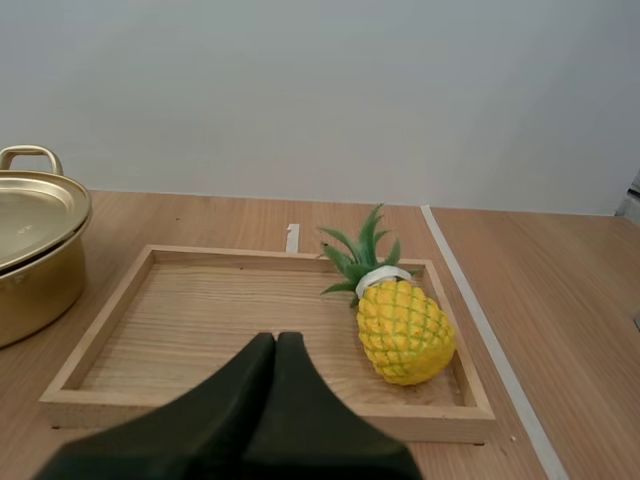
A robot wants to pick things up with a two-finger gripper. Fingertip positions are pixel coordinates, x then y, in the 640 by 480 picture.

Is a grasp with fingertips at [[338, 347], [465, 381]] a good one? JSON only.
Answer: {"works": false, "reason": "slips"}

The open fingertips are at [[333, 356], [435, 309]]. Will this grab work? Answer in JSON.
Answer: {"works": true}

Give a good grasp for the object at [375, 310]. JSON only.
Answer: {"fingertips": [[333, 318], [418, 279]]}

